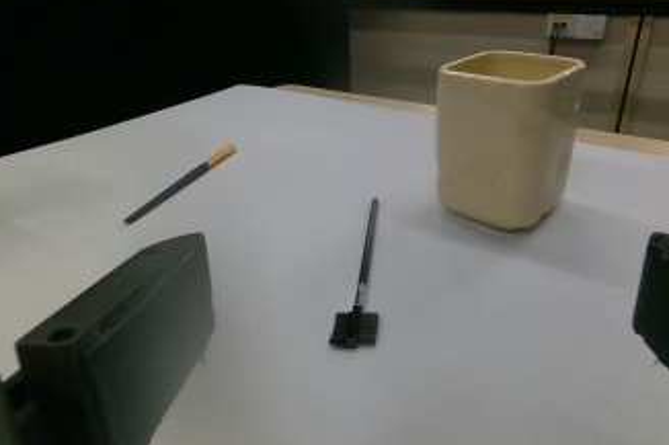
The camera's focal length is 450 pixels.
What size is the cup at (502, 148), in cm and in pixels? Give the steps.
True size: about 13.6 cm
Edges: (494, 226), (513, 52)
Size in pixels = sqrt((513 - 494)^2 + (226 - 52)^2) = 175 px
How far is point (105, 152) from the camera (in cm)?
51.0
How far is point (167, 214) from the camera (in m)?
0.376
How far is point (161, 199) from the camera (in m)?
0.397
